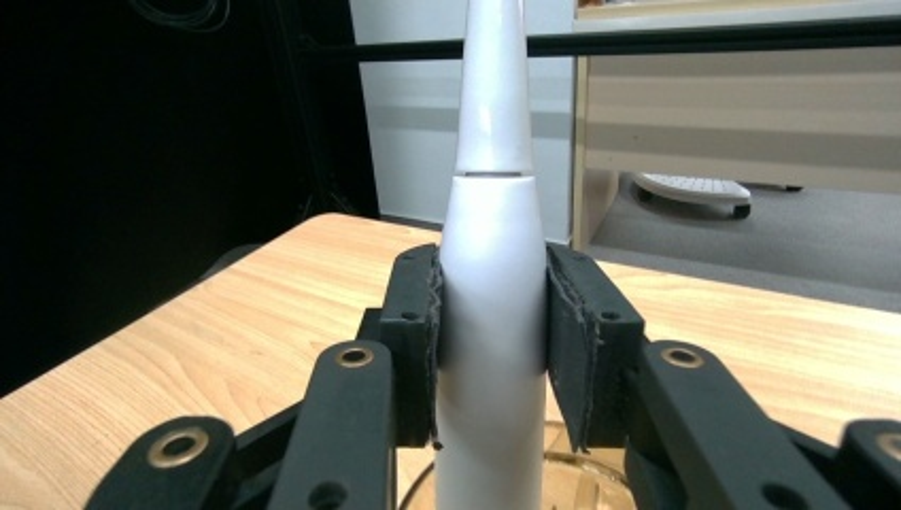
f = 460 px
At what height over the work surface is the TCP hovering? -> 146 millimeters
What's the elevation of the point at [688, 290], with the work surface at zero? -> 0 millimeters
